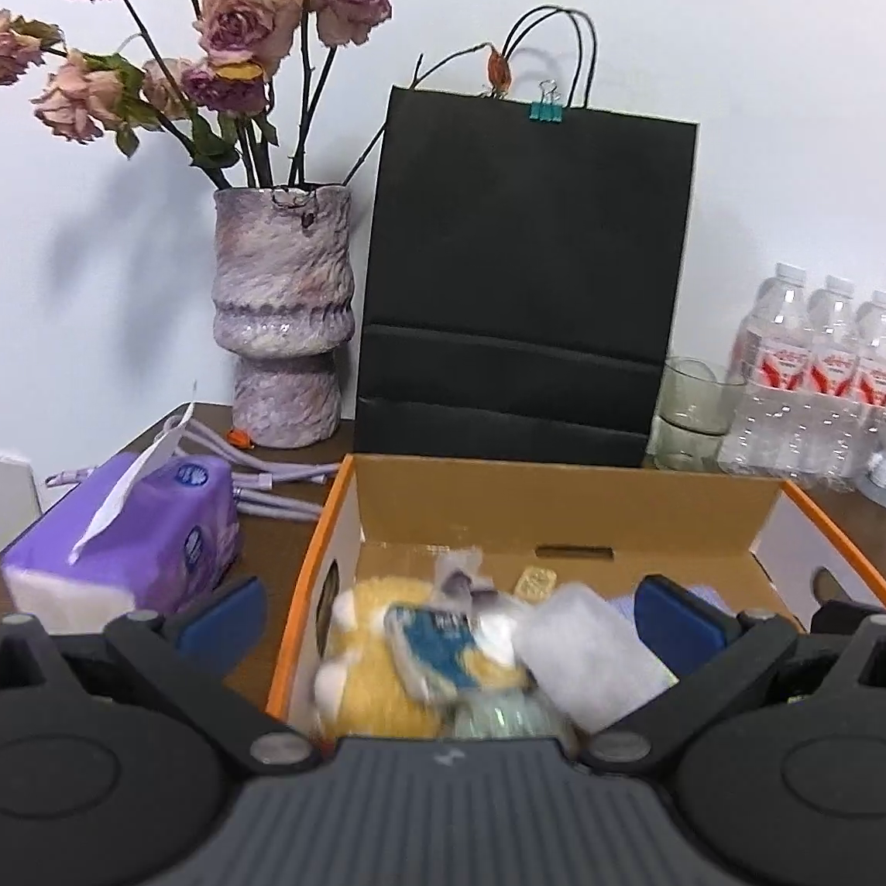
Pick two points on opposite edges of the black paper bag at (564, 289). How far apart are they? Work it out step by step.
Physical size ≈ 24.9 cm
Edges: (368, 268), (674, 302)
Size in the image = √((674 − 368)² + (302 − 268)²) = 308 px
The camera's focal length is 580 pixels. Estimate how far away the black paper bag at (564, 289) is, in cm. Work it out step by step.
Depth = focal length × physical size / size in the image = 580 × 24.9 / 308 = 46.9 cm
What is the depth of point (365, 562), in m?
0.391
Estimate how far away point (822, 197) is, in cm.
47.8
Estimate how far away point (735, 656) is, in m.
0.078
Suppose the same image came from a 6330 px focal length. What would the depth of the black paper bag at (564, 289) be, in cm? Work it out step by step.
Depth = focal length × physical size / size in the image = 6330 × 24.9 / 308 = 511.7 cm
